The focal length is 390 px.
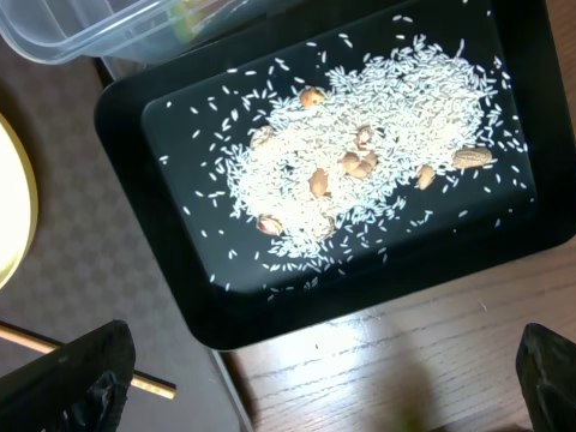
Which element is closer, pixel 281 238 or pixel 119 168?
pixel 119 168

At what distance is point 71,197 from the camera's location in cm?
29.9

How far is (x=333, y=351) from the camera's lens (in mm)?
311

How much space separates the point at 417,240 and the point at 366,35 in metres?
0.148

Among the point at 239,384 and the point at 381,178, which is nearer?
the point at 381,178

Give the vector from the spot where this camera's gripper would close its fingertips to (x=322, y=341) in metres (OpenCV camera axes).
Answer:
(0.020, 0.066, 0.215)

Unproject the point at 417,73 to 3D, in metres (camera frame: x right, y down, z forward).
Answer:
(0.087, -0.096, 0.255)

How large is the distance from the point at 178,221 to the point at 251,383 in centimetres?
14.6

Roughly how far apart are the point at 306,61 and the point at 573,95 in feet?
0.608

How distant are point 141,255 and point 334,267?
14.6 centimetres

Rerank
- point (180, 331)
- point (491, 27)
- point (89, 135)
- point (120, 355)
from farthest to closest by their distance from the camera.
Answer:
point (180, 331)
point (89, 135)
point (491, 27)
point (120, 355)

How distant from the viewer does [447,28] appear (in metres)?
0.248

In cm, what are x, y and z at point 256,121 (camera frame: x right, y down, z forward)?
(-2.1, -6.6, 27.3)

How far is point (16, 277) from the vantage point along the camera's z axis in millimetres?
318

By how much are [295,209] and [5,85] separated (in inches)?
8.64

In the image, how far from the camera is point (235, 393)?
32.2 centimetres

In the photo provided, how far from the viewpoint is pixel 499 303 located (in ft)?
0.950

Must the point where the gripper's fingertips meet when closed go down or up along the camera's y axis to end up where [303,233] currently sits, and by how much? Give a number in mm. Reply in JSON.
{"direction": "up", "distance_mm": 22}

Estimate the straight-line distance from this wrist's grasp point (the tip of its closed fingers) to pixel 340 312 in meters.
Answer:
0.180

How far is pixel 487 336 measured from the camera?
11.68 inches

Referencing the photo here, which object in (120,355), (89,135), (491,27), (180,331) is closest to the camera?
(120,355)

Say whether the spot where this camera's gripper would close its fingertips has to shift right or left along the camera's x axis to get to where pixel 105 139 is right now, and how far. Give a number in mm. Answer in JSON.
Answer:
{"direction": "left", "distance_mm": 120}

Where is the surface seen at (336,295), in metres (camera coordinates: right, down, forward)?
(0.036, 0.059, 0.285)

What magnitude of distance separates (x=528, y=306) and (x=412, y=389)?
0.114m

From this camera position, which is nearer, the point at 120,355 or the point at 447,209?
the point at 120,355

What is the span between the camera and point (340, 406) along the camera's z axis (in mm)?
322

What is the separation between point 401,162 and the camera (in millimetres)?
269
